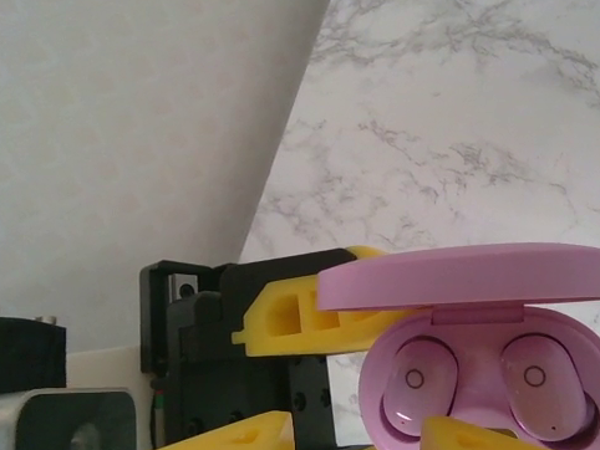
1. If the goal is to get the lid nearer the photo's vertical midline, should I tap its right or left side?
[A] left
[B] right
B
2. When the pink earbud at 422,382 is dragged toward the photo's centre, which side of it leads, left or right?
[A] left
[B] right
A
